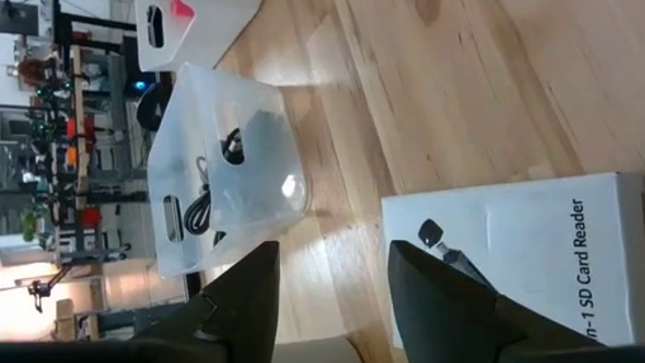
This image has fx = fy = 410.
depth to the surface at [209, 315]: 2.5 inches
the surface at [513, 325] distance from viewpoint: 2.5 inches
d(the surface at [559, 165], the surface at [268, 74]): 10.9 inches
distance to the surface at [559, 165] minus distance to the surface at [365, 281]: -4.0 inches
